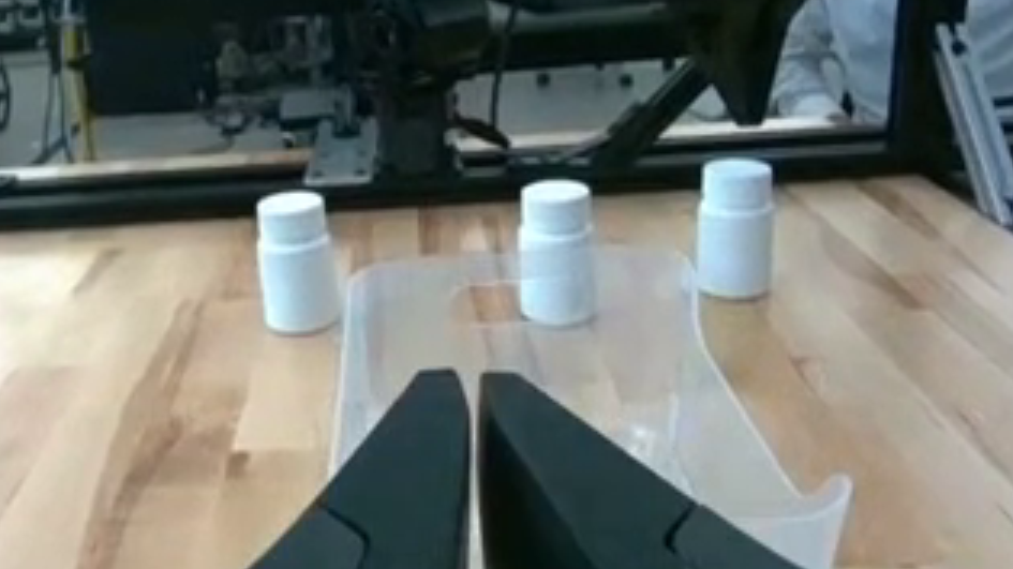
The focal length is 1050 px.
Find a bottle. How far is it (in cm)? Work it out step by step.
Pixel: (734, 220)
Edge pixels: (736, 162), (736, 297)
Size in pixels = 297 - 162 = 135 px
True size ≈ 7.6 cm
Distance from the camera = focal length * true size / size in pixels = 1050 * 7.6 / 135 = 59.1 cm
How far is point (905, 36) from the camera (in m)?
0.734
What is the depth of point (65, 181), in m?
0.812
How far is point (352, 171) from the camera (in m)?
0.780
